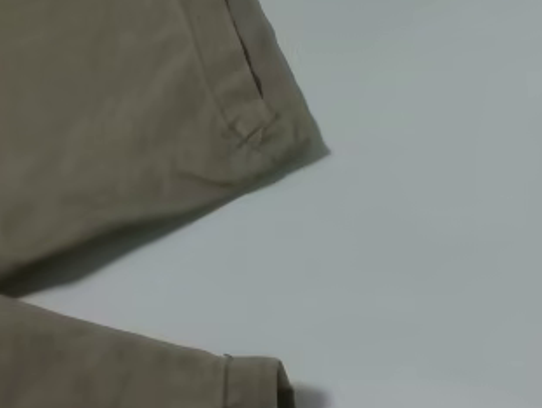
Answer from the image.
Depth to point 272,274, please. I need it in centimeters. Answer: The camera sees point 272,274 at a depth of 46.3 cm.
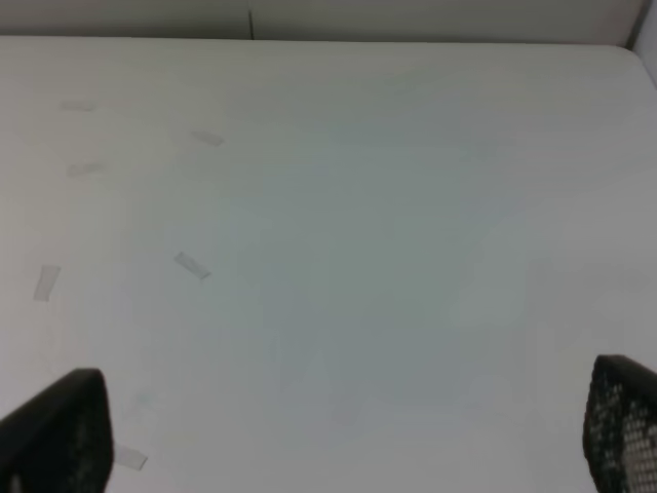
Depth to point 640,296, please. I need it in centimeters. Answer: The camera sees point 640,296 at a depth of 47.7 cm.
